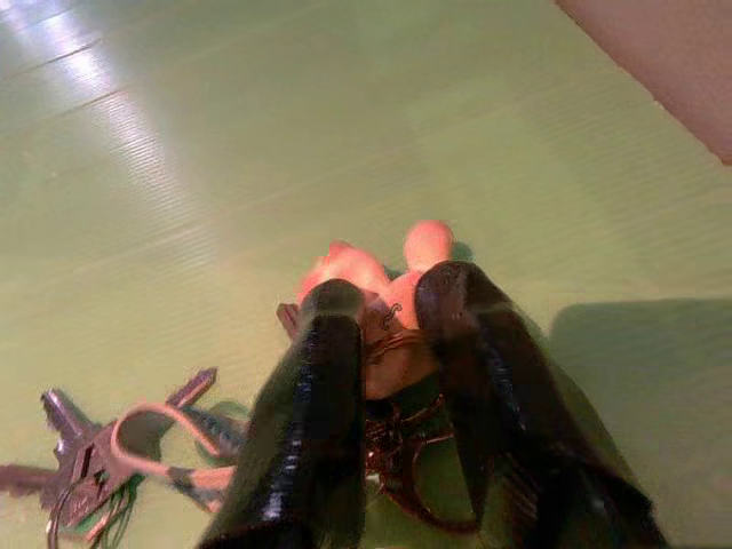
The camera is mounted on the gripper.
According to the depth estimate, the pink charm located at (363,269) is 4.8 inches from the camera.
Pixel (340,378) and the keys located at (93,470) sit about 4.0 inches from each other.
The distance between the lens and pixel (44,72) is 10.2 inches.
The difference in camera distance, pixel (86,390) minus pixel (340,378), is 3.1 inches.
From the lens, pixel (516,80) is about 6.7 inches away.
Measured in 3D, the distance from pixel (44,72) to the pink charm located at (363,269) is 10.1 inches.
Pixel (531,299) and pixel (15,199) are 8.8 inches apart.
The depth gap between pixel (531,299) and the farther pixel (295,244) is 1.2 inches.
